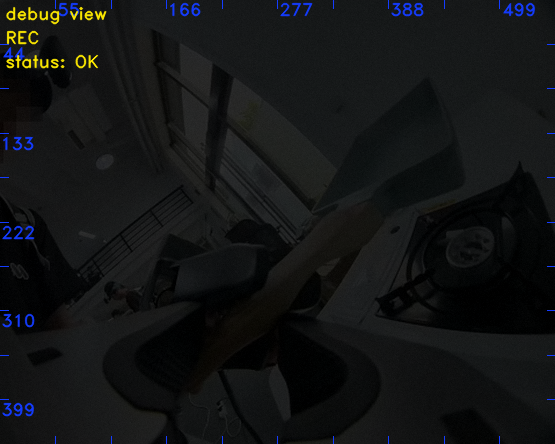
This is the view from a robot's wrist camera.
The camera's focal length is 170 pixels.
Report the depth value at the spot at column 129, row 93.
2.34 m or so.

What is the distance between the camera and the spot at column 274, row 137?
I'd estimate 2.04 m.

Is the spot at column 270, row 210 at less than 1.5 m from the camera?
No

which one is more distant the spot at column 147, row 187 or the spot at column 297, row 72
My answer is the spot at column 147, row 187.

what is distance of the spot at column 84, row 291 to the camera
Looks like 3.14 m.

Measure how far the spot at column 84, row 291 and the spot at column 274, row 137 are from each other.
Just about 6.72 m.

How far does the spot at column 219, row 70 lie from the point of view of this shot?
The depth is 1.63 m.

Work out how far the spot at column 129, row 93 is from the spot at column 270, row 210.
It's about 3.96 m.

